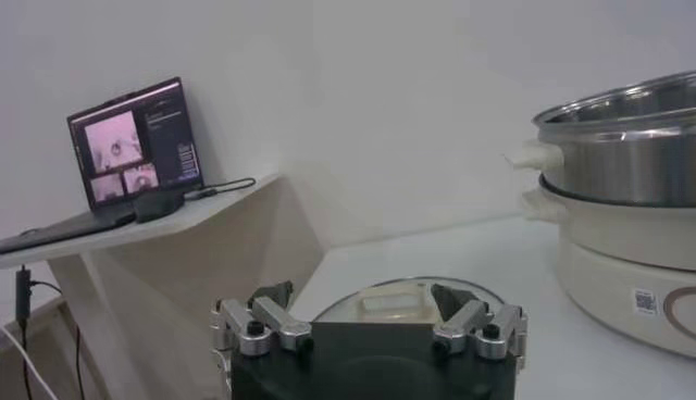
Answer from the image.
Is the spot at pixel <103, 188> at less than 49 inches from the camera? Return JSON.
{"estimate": true}
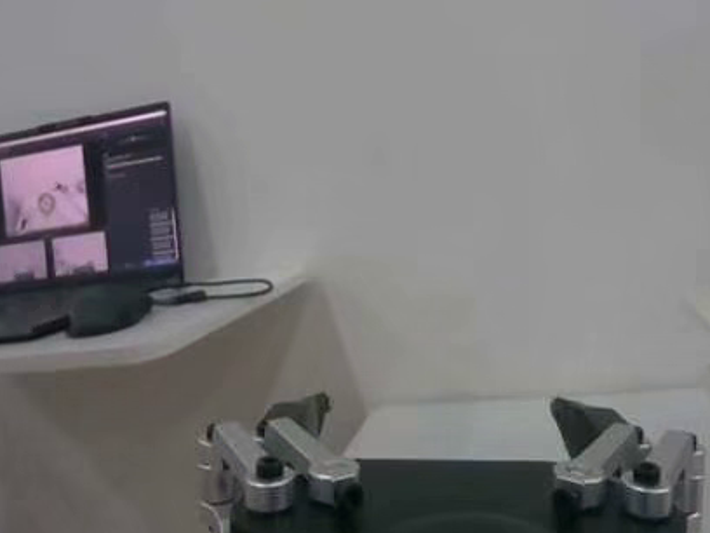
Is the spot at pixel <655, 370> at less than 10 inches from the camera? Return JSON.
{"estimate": false}
